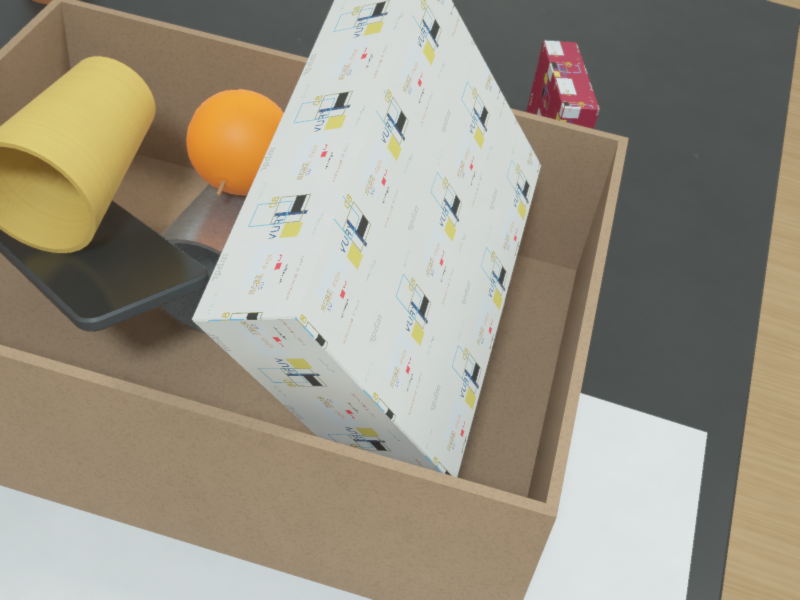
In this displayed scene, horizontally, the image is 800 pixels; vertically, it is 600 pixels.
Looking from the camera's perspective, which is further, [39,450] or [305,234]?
[39,450]

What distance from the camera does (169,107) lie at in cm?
74.0

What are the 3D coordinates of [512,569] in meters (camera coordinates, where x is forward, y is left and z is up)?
(0.493, -0.054, -0.130)

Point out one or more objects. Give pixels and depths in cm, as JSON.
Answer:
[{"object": "cup", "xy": [79, 144], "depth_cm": 55.8}]

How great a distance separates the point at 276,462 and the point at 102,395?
0.289ft

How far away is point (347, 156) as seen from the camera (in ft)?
1.525

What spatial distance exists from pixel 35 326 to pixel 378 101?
301 millimetres

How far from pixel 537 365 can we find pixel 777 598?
2.886 feet

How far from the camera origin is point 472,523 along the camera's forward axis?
0.475 metres

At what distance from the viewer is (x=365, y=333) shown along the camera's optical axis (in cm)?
46.2

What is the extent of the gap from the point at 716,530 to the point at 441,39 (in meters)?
0.326

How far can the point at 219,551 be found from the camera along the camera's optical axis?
1.826ft

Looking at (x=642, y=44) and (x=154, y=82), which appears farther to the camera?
(x=642, y=44)

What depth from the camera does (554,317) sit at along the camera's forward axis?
70.7cm

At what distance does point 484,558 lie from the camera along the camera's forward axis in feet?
1.616

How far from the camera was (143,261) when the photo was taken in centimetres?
57.8

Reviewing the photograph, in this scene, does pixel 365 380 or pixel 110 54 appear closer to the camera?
pixel 365 380

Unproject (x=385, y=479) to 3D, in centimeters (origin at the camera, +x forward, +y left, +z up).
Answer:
(47.0, 0.7, -8.2)
